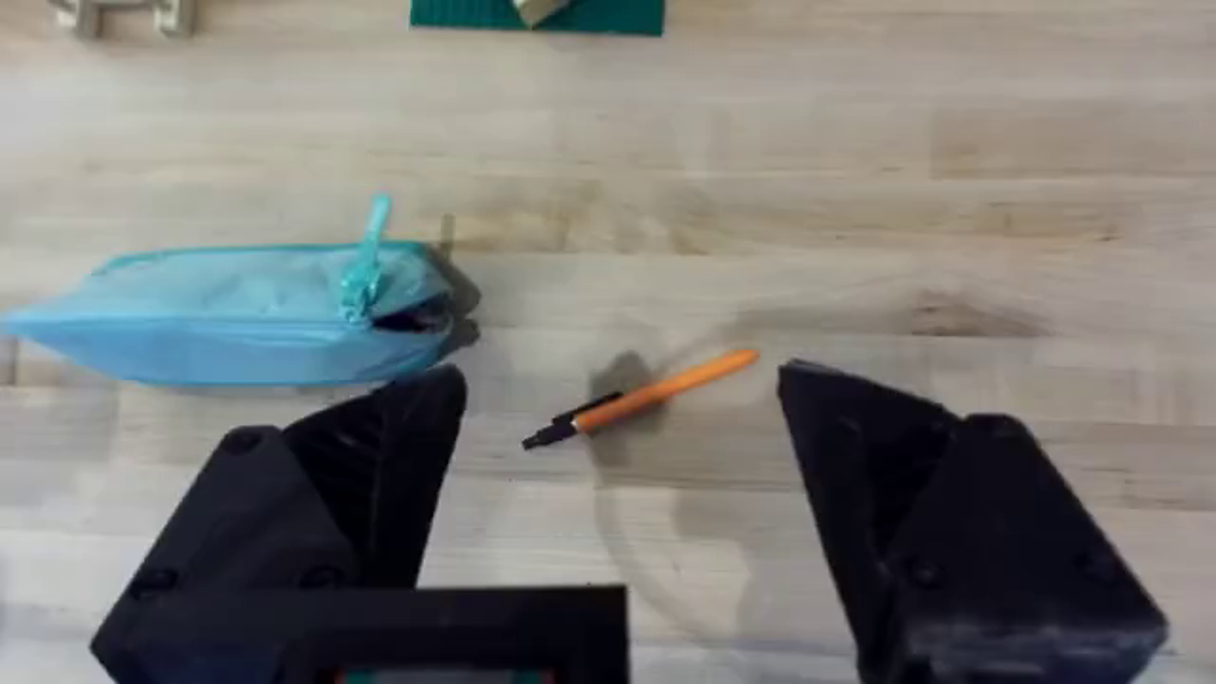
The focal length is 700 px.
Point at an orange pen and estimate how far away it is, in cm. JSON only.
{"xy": [618, 405], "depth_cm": 40.1}
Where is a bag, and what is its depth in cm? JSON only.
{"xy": [276, 314], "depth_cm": 34.1}
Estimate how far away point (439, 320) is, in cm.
38.1
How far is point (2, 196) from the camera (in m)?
0.463
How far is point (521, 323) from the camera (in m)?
0.419
